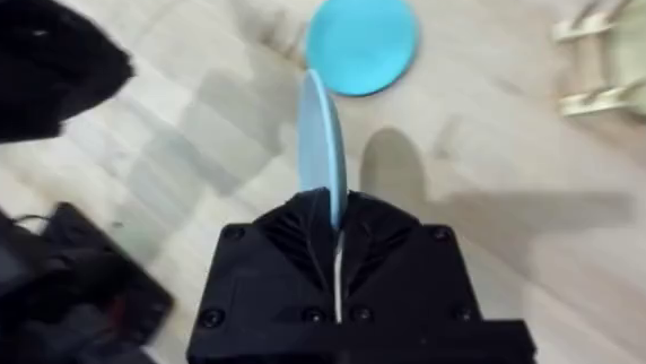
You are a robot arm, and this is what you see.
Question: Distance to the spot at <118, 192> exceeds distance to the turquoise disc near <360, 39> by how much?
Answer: roughly 81 mm

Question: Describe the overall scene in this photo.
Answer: A black gripper reaches in from the bottom over a pale, wood-like surface, with a thin light blue disc seen edge-on between its jaws. A round turquoise object lies flat near the top, and part of a pale yellowish object with prongs or slats shows at the upper right. Dark equipment fills part of the left side, and shadows fall across the surface.

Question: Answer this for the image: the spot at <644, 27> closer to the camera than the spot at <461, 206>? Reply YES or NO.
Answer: YES

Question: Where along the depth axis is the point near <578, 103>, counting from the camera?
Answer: roughly 352 mm

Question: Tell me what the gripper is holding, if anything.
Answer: It is holding a thin, light blue disc on its edge.

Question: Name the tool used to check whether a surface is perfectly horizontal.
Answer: A spirit level

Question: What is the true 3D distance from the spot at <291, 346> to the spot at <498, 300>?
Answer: roughly 336 mm

